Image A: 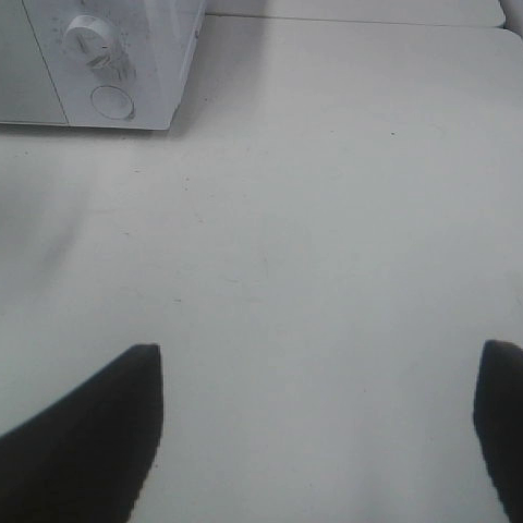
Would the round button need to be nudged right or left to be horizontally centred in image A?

right

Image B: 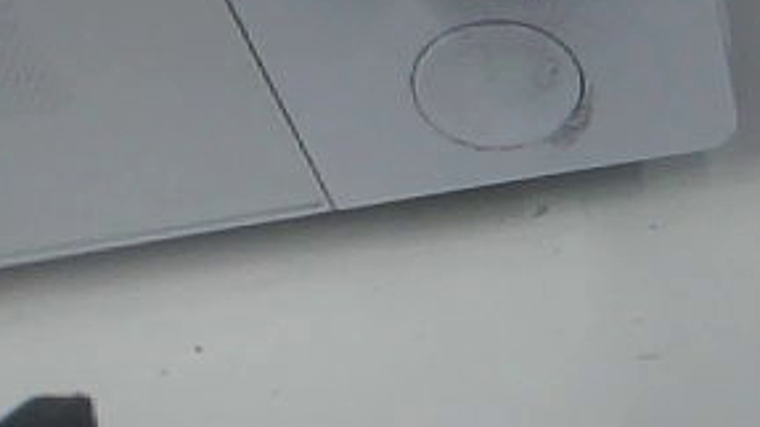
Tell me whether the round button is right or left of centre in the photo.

right

